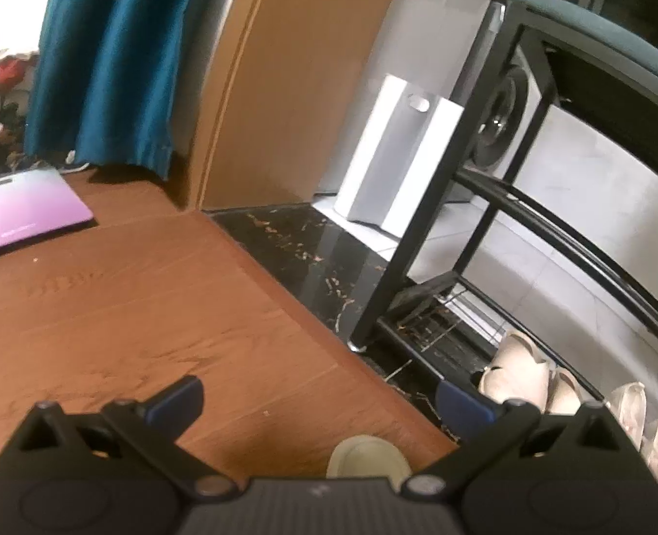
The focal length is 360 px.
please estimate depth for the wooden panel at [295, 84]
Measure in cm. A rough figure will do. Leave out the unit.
58
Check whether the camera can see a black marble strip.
yes
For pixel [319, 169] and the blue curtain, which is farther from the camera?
pixel [319, 169]
